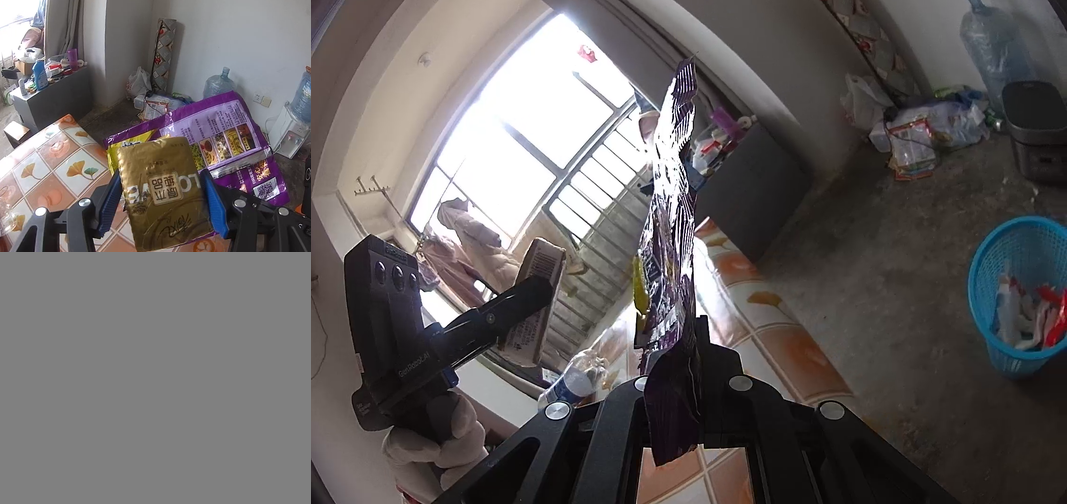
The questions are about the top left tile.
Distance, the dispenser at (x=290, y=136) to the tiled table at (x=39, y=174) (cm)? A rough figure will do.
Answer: ~156 cm.
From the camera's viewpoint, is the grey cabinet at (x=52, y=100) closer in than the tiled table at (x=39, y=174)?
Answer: No.
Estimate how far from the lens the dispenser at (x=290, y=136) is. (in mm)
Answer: ~956 mm.
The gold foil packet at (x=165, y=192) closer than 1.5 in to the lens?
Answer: No.
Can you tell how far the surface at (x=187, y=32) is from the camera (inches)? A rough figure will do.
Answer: ~49 in.
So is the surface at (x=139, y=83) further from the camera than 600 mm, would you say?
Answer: Yes.
